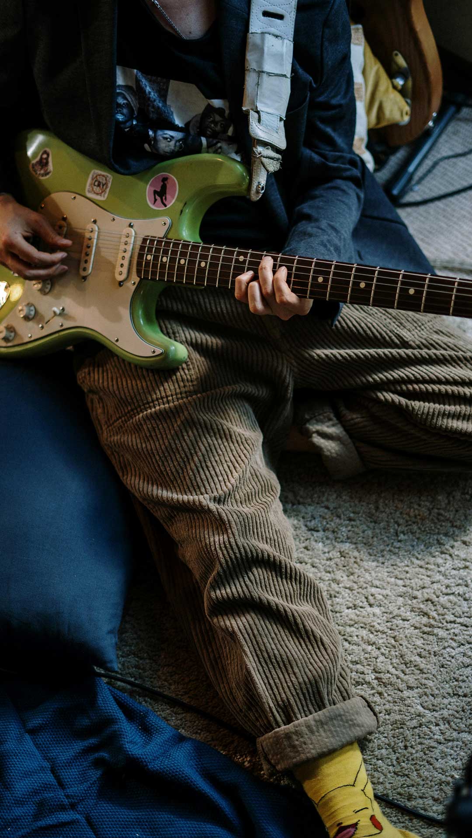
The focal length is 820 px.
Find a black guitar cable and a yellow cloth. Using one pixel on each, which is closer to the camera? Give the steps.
Black guitar cable: pixel (251, 740), depth ≈ 116.7 cm
Yellow cloth: pixel (381, 94), depth ≈ 157.9 cm
Compare the depths: 116.7 < 157.9
Answer: black guitar cable
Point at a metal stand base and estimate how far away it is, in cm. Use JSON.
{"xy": [422, 147], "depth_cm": 178.7}
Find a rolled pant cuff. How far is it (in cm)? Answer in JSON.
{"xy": [316, 735], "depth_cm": 103.3}
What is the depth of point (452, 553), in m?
1.281
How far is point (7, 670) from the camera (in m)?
1.198
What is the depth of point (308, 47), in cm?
120.3
